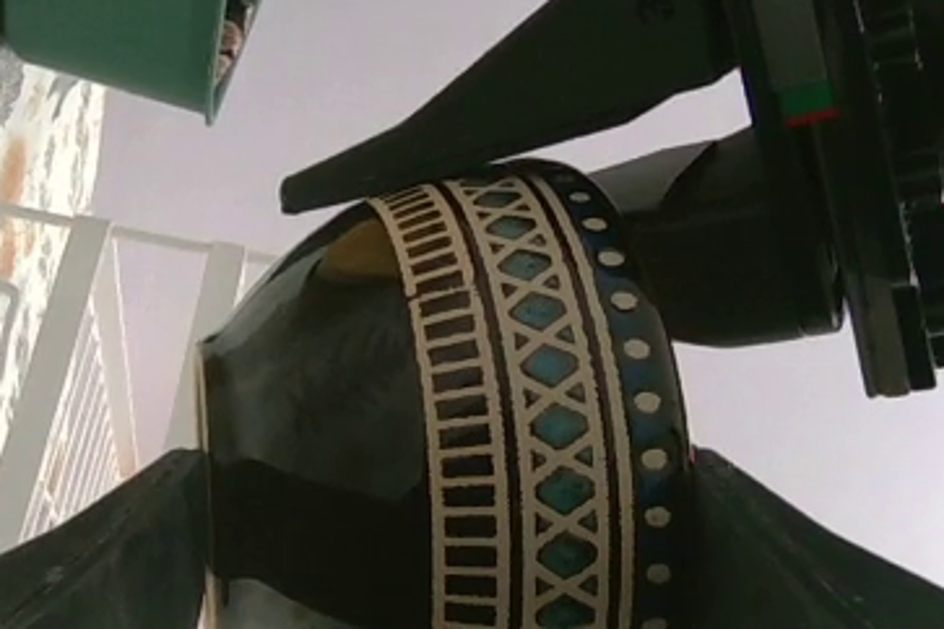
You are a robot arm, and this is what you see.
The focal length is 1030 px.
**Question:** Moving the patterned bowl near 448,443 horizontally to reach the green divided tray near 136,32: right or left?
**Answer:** left

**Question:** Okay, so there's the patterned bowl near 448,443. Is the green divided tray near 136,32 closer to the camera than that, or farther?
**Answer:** farther

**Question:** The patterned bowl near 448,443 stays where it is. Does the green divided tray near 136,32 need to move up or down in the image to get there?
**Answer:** down

